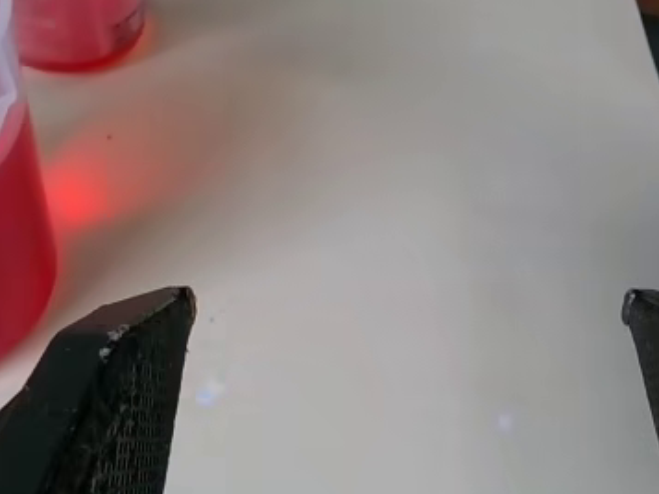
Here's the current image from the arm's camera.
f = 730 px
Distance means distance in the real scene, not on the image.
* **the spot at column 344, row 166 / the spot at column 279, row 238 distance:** 46mm.
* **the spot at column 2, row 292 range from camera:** 206mm.
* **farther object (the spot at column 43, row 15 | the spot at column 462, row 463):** The spot at column 43, row 15.
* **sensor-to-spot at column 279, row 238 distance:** 268mm.
